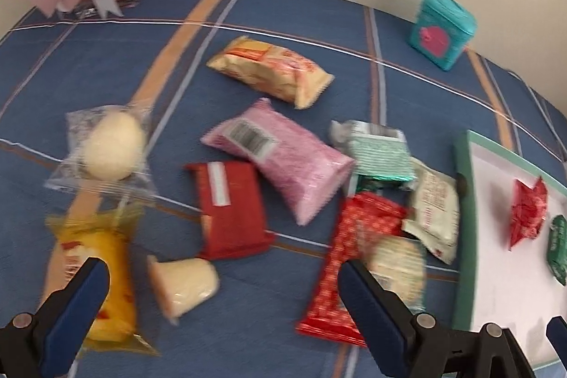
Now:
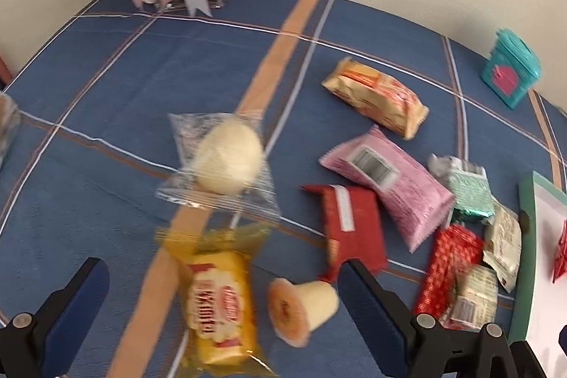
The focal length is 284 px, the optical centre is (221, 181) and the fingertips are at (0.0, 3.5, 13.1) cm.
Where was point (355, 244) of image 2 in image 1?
[231, 218]
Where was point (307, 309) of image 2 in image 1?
[169, 283]
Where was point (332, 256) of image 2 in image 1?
[205, 232]
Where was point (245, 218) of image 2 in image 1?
[129, 201]
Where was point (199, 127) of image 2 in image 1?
[84, 121]
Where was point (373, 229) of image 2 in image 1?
[249, 202]
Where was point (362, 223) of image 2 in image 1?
[238, 196]
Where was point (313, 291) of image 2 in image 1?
[182, 267]
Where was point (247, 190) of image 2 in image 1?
[126, 174]
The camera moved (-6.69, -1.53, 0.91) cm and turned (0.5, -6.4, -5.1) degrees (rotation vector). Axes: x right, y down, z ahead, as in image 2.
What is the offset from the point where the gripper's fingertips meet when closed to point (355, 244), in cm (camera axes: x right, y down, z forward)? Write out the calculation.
Same point in image 1: (231, 218)
Lens distortion: too large to triangulate
Estimated depth: about 17.4 cm
Right of the camera: about 9.1 cm
Down from the camera: about 4.3 cm
Offset = (right, down, depth) - fingertips = (9.1, 4.3, 17.4) - (0.0, 3.5, 13.1) = (9.1, 0.8, 4.3) cm
Would the fingertips close on that exact spot? no
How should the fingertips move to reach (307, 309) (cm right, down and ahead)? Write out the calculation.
Same point in image 1: (169, 283)
Lens distortion: too large to triangulate
Estimated depth: about 15.0 cm
Right of the camera: about 5.0 cm
Down from the camera: about 7.5 cm
Offset = (right, down, depth) - fingertips = (5.0, 7.5, 15.0) - (0.0, 3.5, 13.1) = (5.0, 4.0, 1.9) cm
Would the fingertips close on that exact spot? no
